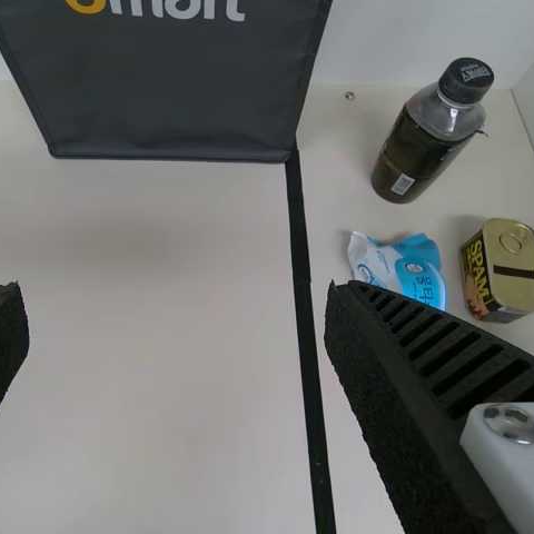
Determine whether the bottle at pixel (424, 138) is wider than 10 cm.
Nope.
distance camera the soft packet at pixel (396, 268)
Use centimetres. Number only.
43.3
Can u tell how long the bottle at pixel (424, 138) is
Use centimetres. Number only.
17.0
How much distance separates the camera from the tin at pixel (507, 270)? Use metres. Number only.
0.443
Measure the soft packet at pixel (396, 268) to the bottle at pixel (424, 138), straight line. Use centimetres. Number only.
13.3
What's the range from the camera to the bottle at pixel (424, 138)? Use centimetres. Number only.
43.4
